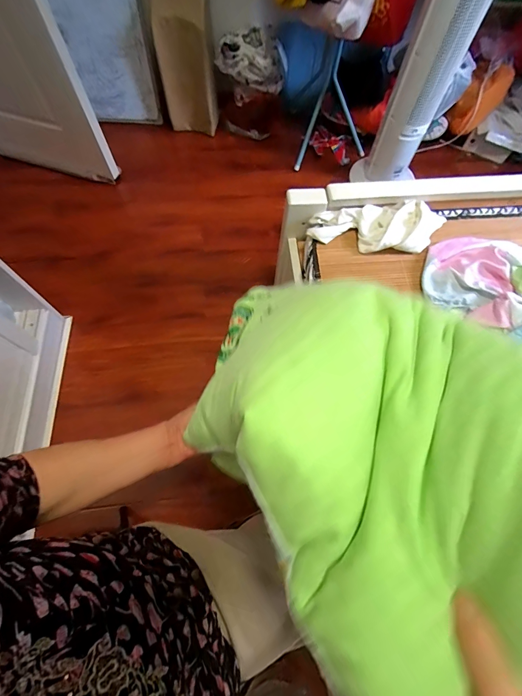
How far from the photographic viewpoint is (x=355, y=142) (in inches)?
55.86

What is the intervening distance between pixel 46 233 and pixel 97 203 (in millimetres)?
222

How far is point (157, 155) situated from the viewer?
1.37 metres

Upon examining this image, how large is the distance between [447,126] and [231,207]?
945 millimetres

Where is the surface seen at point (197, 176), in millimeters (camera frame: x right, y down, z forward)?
(-265, -716, 1359)

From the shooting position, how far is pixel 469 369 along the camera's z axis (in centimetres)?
25.9

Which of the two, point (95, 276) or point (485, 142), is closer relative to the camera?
point (95, 276)

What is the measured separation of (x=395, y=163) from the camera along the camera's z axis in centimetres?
123.9

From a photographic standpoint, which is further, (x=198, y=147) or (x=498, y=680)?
(x=198, y=147)

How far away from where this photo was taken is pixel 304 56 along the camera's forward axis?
1220 millimetres

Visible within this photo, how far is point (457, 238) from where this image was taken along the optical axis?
811 millimetres

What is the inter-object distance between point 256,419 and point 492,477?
0.16 meters

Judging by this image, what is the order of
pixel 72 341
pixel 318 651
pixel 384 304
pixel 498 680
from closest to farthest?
1. pixel 498 680
2. pixel 318 651
3. pixel 384 304
4. pixel 72 341

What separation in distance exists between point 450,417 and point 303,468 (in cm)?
11.5

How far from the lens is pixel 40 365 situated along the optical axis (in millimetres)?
995

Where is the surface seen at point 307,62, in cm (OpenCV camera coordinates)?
(17.6, -109.4, 123.2)

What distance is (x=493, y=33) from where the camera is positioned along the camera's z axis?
120.6 centimetres

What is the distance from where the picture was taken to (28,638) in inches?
8.23

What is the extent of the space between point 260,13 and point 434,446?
1.53 metres

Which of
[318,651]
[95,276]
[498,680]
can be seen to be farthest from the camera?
[95,276]

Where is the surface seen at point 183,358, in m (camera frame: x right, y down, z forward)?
(-0.266, 0.035, 1.136)

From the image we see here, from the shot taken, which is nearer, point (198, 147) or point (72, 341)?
point (72, 341)

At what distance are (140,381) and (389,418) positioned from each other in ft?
3.21
